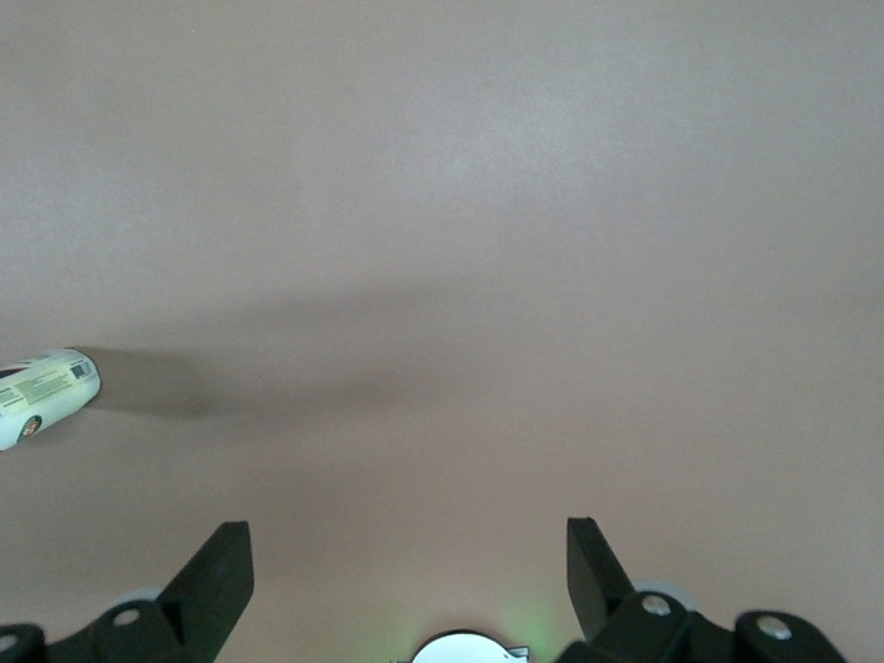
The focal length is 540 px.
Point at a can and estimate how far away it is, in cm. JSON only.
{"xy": [40, 392], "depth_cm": 52.5}
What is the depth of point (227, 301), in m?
0.602
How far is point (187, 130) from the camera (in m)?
0.559
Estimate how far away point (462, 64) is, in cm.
54.9
